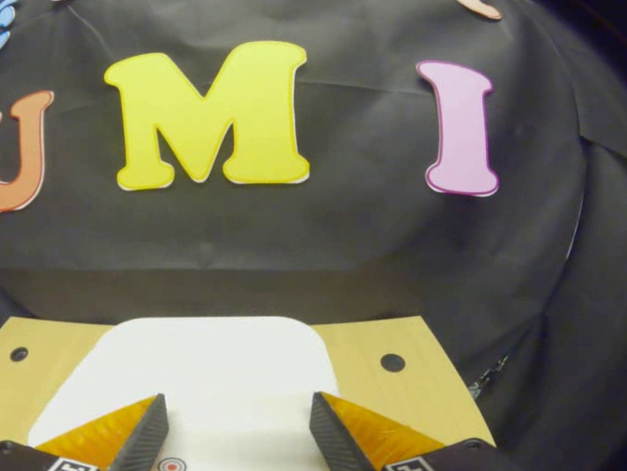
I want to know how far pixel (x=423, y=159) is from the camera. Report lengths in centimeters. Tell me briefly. The z-distance from the camera to pixel (x=423, y=159) is 50.4 cm.
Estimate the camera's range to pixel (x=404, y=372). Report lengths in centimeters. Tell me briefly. The range from the camera to pixel (x=404, y=372) is 53.4 cm.
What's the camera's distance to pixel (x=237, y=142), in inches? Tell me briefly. The camera sees pixel (x=237, y=142) at a depth of 18.3 in.
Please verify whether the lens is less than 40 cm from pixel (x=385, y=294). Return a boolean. False
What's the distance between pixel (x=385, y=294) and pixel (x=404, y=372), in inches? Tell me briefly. Measured in 3D, the distance from pixel (x=385, y=294) to pixel (x=404, y=372) is 7.9 in.
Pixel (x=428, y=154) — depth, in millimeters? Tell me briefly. Along the camera's viewing axis, pixel (x=428, y=154) is 500 mm out.
